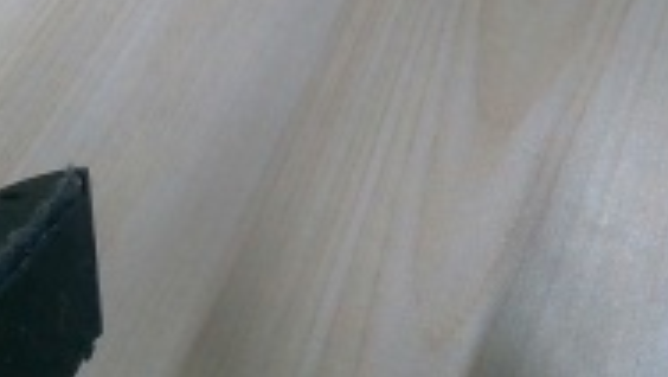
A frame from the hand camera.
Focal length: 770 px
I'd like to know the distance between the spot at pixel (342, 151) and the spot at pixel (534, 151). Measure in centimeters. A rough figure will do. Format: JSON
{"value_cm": 4}

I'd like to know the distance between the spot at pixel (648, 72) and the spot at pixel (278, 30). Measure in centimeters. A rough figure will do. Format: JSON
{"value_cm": 7}

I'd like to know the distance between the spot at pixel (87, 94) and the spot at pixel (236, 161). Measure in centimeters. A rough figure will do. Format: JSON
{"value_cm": 3}

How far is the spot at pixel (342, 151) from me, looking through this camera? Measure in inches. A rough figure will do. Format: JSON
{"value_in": 6}

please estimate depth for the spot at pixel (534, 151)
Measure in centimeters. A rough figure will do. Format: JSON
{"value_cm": 14}

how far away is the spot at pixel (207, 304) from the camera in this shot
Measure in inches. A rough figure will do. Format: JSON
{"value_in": 5}

